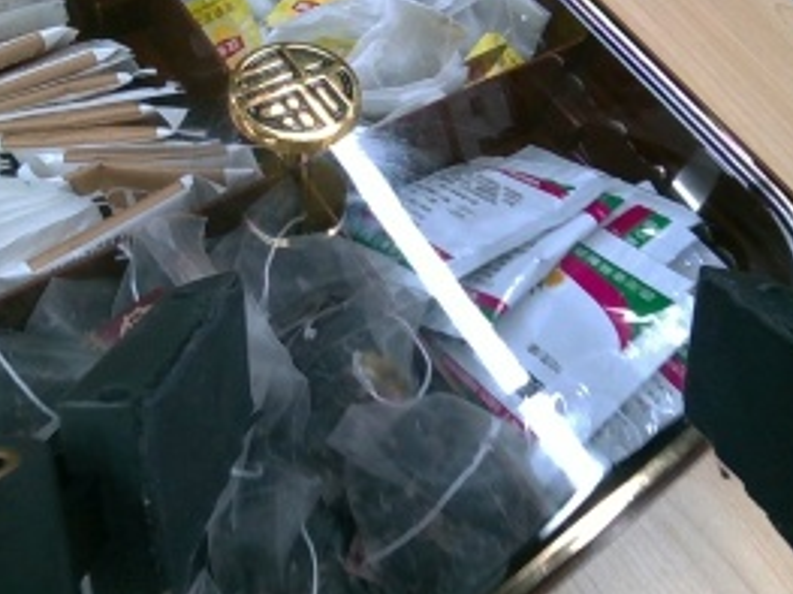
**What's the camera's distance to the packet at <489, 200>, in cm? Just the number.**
22

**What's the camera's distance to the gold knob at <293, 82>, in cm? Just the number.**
16

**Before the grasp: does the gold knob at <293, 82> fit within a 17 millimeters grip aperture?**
No

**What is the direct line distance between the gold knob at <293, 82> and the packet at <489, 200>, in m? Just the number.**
0.08

